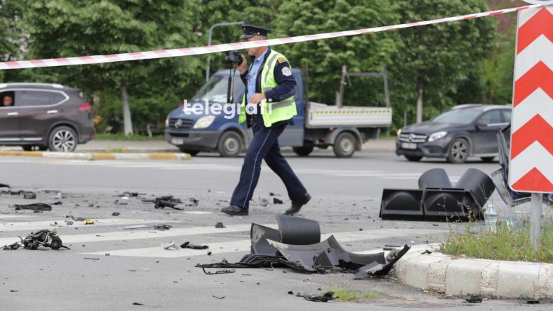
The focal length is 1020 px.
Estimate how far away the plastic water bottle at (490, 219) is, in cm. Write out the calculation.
Edges: (491, 203), (491, 232)
Physical size ≈ 28.5 cm
Apparent size = 232 - 203 = 29 px
Depth = focal length · physical size / apparent size = 1020 · 28.5 / 29 = 1002.4 cm
